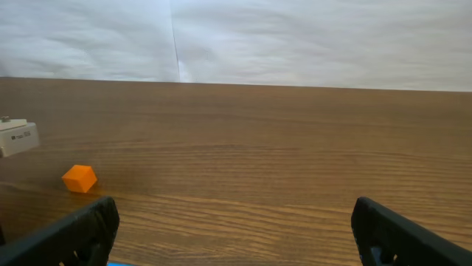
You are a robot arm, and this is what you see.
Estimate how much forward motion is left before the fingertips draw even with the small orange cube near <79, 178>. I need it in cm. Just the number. 18.0
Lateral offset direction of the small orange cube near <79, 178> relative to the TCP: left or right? left
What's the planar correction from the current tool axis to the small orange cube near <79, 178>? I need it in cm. left by 21.3 / down by 13.0
